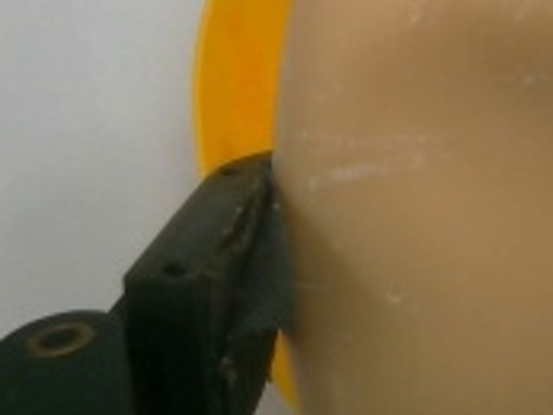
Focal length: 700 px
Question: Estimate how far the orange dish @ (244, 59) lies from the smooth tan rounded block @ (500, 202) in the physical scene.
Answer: approximately 0.085 m

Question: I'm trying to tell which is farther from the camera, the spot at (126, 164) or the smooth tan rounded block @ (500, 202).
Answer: the spot at (126, 164)

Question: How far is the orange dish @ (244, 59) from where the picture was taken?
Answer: approximately 0.147 m

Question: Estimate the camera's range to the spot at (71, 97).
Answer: approximately 0.198 m

